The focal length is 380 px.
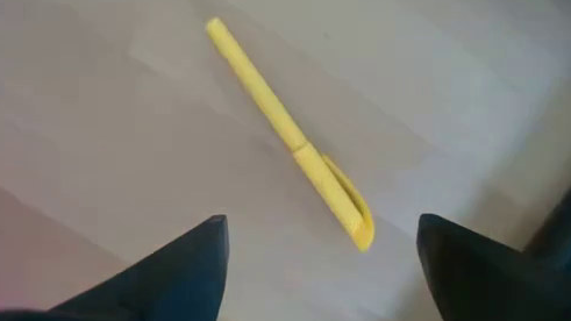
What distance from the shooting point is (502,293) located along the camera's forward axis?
67mm

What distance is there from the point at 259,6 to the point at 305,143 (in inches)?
2.84

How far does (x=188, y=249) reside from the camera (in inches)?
3.20

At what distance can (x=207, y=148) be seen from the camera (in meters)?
0.195

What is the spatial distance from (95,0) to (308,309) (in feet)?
0.641

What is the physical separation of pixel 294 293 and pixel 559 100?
17.9 cm

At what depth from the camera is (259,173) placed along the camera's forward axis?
198 mm

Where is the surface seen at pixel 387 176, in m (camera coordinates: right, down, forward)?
(0.055, 0.009, 0.203)

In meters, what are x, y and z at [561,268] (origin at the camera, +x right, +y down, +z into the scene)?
(0.150, 0.059, 0.202)

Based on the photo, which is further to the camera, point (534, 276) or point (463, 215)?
point (463, 215)

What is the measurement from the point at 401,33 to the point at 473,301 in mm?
154

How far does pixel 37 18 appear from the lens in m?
0.183

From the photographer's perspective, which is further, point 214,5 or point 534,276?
point 214,5

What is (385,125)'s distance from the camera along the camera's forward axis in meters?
0.200

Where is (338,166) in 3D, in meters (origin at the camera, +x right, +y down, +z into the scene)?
(0.028, 0.004, 0.201)

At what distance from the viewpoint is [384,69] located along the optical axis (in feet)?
0.647

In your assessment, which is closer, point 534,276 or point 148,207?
point 534,276

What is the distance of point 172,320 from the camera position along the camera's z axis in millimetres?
72

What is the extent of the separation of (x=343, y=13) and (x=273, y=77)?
0.157 ft

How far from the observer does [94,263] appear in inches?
7.77

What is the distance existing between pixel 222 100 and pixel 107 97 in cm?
5.8
